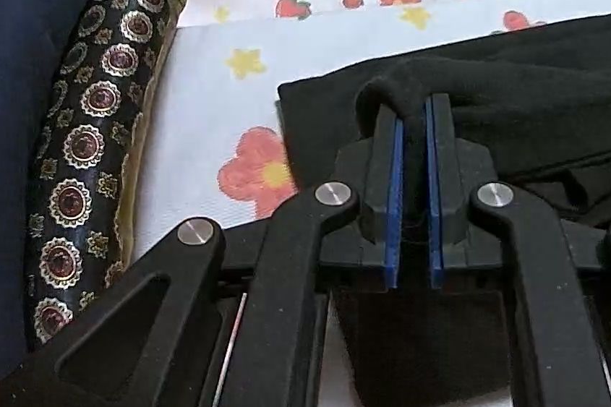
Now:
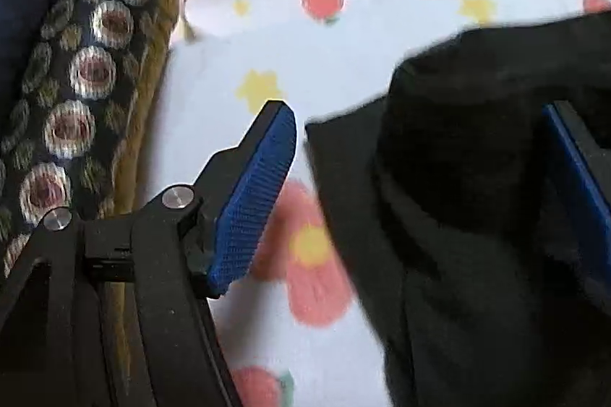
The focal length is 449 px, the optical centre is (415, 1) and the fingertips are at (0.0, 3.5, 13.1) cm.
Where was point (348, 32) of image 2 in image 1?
[318, 30]
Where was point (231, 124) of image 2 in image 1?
[223, 86]
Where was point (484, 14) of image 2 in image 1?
[421, 21]
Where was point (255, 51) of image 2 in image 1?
[244, 34]
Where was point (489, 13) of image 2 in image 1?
[426, 21]
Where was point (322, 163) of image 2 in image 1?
[288, 114]
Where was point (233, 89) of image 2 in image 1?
[225, 62]
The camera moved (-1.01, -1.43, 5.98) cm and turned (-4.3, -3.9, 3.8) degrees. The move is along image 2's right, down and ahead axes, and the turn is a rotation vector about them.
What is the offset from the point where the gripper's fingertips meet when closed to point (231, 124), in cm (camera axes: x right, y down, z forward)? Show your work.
Match in image 1: (223, 86)
Lens distortion: noticeable, but triangulation still works here
With the camera's turn undone = (223, 86) rotated by (4.3, 3.9, -3.8) degrees = (265, 61)
Parallax in y = 61 - 124 = -63 px
Pixels from centre = 61 - 1 = 60 px
Depth = (focal length · move down - pixels from centre · move ahead) / parallax = (449 · (-1.43) - 60 · 5.98) / (-63) = (-642.07 - 358.8) / (-63) = -1000.87 / (-63) = 15.9 cm
Right of the camera ≈ -7.1 cm
Down from the camera ≈ 4.8 cm
Offset = (right, down, depth) - fingertips = (-7.1, 4.8, 15.9) - (0.0, 3.5, 13.1) = (-7.1, 1.3, 2.8) cm
Between the fingers? no
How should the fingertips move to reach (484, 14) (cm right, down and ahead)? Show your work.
Match in image 1: (421, 21)
Lens distortion: small
With the camera's turn undone = (421, 21) rotated by (4.3, 3.9, -3.8) degrees = (452, -14)
Parallax in x = 452 - 484 = -32 px
Pixels from centre = 452 - 415 = 37 px
Depth = (focal length · move right - pixels from centre · move ahead) / parallax = (449 · (-1.01) - 37 · 5.98) / (-32) = (-453.49 - 221.26) / (-32) = -674.75 / (-32) = 21.1 cm
Right of the camera = (x - centre x) · depth / focal length = (484 - 415) · 21.1 / 449 = 3.2 cm
Down from the camera = (y - centre y) · depth / focal length = (14 - 1) · 21.1 / 449 = 0.6 cm
Offset = (right, down, depth) - fingertips = (3.2, 0.6, 21.1) - (0.0, 3.5, 13.1) = (3.2, -2.9, 8.0) cm
Between the fingers? no
